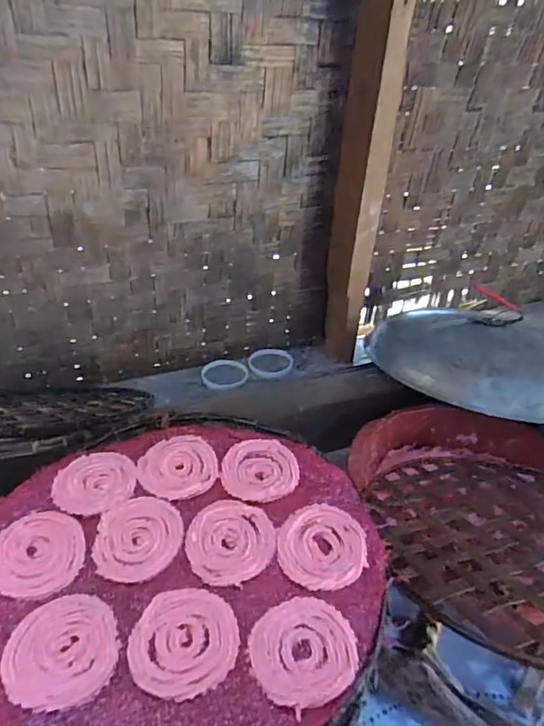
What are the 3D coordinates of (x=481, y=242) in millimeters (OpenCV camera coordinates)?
(467, -269, 1103)

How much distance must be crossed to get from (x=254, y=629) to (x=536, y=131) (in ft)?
3.425

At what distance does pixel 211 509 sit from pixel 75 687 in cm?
17.8

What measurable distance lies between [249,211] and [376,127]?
0.237m

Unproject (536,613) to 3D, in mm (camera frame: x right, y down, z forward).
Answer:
(264, 251, 494)

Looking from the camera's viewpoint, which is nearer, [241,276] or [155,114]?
[155,114]

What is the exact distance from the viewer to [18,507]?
475 mm

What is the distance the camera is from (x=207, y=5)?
63.9 centimetres

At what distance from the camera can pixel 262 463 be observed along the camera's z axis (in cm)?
53.7

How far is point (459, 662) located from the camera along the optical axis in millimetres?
629

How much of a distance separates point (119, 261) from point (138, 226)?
0.069 metres

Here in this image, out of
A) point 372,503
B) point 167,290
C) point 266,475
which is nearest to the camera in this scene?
point 266,475

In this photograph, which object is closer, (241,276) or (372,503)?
(372,503)

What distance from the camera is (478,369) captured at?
77.8 cm

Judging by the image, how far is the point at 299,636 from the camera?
0.396 metres

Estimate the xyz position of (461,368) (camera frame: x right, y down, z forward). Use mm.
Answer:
(296, 9, 772)

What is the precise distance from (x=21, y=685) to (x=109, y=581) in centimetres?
9.3

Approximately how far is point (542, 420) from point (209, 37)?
0.729 meters

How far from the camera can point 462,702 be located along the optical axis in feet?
1.809

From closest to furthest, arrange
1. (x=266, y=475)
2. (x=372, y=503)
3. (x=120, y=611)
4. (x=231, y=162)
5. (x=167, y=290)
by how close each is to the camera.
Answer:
(x=120, y=611)
(x=266, y=475)
(x=372, y=503)
(x=231, y=162)
(x=167, y=290)

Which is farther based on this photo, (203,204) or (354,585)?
(203,204)

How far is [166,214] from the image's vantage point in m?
0.778

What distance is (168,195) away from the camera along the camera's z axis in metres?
0.763
